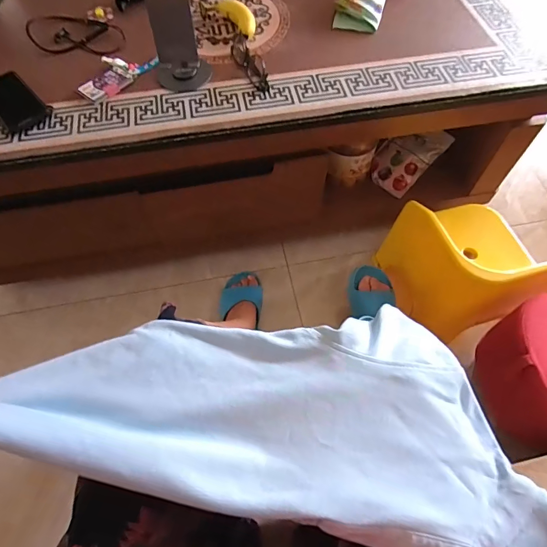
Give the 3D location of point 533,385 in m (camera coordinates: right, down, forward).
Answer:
(0.429, 0.185, 0.629)

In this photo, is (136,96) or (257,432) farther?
(136,96)

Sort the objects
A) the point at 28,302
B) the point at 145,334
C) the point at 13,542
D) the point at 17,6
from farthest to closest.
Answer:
the point at 28,302
the point at 17,6
the point at 13,542
the point at 145,334

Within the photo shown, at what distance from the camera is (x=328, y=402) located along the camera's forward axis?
39.1 centimetres

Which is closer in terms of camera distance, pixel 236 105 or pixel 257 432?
pixel 257 432

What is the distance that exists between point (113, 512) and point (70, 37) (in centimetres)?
84.2

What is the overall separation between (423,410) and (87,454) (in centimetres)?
31.9

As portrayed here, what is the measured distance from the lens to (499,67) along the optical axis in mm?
725

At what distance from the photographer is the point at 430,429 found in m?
0.372

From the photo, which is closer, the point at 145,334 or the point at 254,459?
the point at 254,459

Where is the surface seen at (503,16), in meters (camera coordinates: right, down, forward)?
(0.482, -0.539, 0.799)

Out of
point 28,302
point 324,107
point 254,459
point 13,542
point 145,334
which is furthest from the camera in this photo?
point 28,302

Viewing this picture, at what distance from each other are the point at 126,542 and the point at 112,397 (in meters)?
0.128

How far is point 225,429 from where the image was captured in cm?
38.1

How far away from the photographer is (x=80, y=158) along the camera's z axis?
635mm

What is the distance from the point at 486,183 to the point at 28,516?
1245 mm

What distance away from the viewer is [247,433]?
380mm

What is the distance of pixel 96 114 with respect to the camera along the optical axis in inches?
26.43

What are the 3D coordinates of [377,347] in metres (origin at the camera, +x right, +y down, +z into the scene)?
(0.117, 0.084, 0.430)

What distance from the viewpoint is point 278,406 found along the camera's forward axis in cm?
39.3

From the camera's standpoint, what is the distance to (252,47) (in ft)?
2.452

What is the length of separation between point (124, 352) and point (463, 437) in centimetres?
36.3

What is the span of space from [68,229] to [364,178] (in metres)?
0.704
